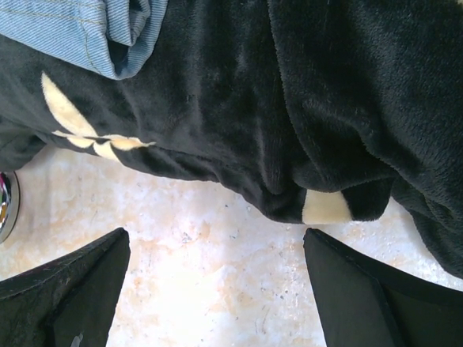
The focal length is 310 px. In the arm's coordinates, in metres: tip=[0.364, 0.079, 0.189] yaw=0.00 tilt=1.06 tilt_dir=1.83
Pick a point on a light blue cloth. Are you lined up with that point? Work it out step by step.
Light blue cloth: at (108, 37)
Where the gripper would land, going straight down: (292, 233)
Gap right in the image ≈ -0.050 m
Gap up in the image ≈ 0.099 m
Image right, in the arm's axes = (cos(yaw), sin(yaw)) = (cos(0.00), sin(0.00)) = (1.000, 0.000)
Image up, in the arm's axes = (-sin(yaw), cos(yaw)) = (0.000, 1.000)
Move = gap right × image right + gap up × image up = -0.050 × (1.000, 0.000) + 0.099 × (0.000, 1.000) = (-0.050, 0.099) m
Goal = tip + move = (0.364, 0.079) + (-0.050, 0.099) = (0.314, 0.178) m
Distance to move = √((-0.050)² + 0.099²) = 0.111 m
Lined up (within 0.02 m)? 0.111 ≥ 0.02, so no
